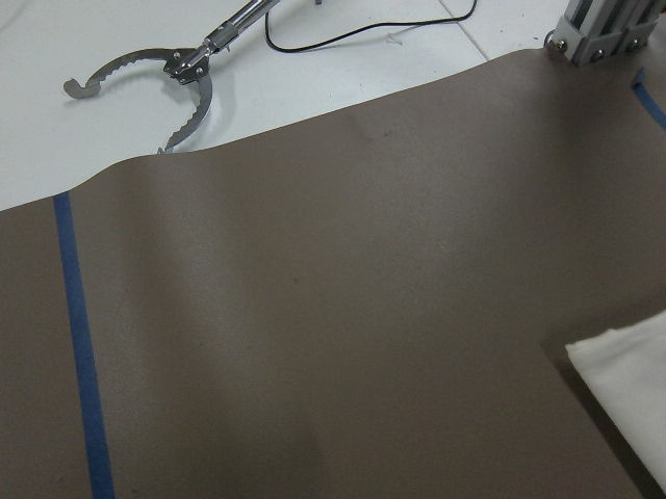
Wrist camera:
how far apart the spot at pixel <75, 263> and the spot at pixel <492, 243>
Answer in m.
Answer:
about 0.248 m
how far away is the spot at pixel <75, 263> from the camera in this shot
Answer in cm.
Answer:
about 28.7 cm
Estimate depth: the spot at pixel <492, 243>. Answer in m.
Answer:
about 0.289 m
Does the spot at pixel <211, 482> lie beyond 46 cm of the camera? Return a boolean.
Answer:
false
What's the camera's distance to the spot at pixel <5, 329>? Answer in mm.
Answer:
about 268 mm
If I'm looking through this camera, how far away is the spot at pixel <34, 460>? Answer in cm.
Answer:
about 23.5 cm
